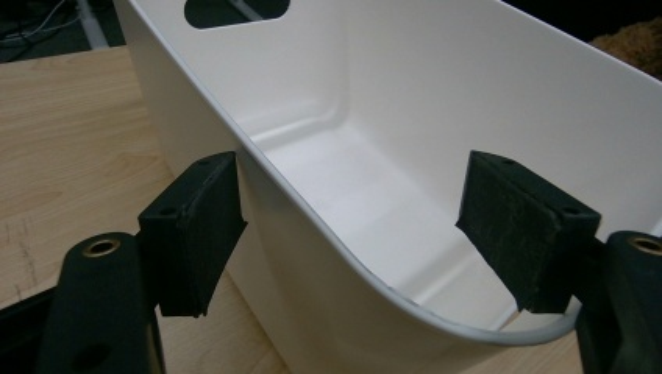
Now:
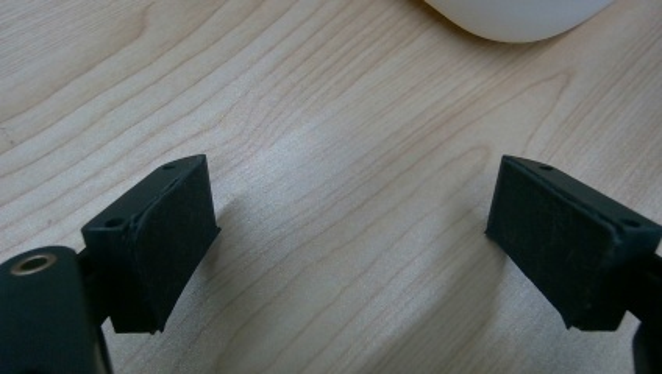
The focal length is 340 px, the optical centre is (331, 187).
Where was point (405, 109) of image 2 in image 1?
out of view
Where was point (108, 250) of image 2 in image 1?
on the gripper
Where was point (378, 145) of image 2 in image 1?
out of view
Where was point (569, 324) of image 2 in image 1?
on the gripper
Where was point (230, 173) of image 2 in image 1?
out of view
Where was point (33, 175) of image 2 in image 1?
out of view
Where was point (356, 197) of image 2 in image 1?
out of view
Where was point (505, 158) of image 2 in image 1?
on the gripper
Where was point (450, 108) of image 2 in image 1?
out of view
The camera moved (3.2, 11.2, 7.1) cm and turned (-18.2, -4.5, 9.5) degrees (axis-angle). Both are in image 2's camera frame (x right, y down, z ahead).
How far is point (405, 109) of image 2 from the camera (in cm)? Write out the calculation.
In image 1: out of view, so can't triangulate
Depth by eye ≈ 12.2 cm
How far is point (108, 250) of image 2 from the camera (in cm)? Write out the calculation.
In image 1: it moves with the camera, so can't triangulate
Depth by eye ≈ 6.1 cm
